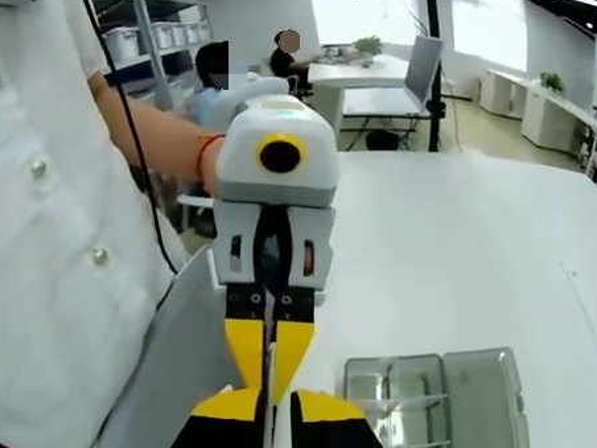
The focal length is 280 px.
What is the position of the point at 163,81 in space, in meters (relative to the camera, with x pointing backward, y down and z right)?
(-1.700, -1.094, -0.955)

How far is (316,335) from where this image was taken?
35.6 cm

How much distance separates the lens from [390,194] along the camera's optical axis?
0.594 metres

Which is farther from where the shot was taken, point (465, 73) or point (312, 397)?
point (465, 73)

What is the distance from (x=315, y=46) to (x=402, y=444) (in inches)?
188.25

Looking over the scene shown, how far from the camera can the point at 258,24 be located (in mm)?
3628

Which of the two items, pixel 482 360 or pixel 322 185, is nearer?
pixel 322 185

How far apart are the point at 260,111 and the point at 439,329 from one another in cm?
35.3

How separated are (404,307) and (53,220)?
0.417 meters

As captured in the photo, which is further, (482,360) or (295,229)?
(482,360)

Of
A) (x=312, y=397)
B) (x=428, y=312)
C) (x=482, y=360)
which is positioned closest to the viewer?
(x=312, y=397)

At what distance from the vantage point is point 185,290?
10.69 inches

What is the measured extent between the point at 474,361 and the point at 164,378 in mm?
355

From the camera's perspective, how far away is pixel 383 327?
35.3cm

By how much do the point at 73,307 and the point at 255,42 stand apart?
4.773 meters

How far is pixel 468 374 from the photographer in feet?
0.832

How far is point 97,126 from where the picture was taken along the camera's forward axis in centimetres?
19.1

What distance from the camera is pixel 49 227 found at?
12.8 centimetres

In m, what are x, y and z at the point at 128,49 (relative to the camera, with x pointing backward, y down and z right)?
(-1.344, -1.225, -1.073)

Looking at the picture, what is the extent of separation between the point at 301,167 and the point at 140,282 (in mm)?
165

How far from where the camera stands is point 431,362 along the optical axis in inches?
10.51

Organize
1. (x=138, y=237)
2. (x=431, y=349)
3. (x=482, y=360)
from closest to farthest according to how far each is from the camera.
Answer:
(x=138, y=237) → (x=482, y=360) → (x=431, y=349)

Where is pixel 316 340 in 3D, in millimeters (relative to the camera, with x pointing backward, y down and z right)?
(-349, 154, 25)
